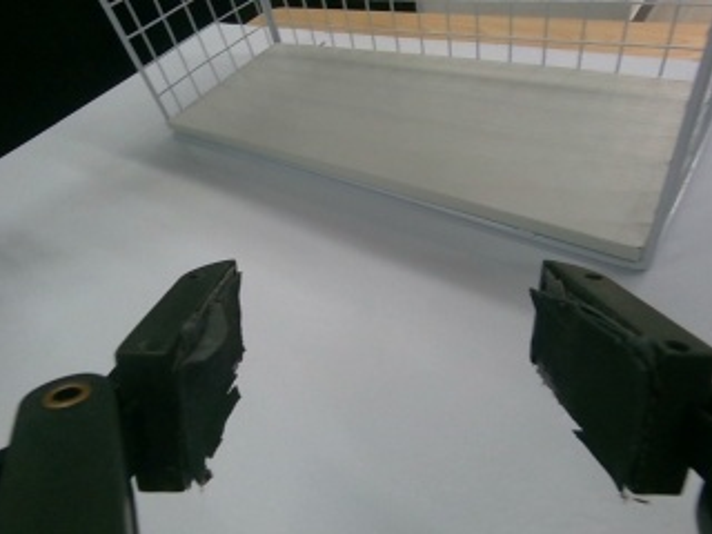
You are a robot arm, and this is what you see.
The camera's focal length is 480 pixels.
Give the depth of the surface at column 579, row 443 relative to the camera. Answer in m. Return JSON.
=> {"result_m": 0.187}
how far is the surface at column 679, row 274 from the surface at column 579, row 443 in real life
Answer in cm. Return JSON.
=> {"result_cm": 9.8}
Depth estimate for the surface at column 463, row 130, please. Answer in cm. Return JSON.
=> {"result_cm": 32.2}
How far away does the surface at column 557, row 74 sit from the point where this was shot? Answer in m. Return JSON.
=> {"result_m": 0.342}
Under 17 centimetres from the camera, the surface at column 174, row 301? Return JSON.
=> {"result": true}
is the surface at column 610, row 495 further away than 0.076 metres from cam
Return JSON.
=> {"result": true}
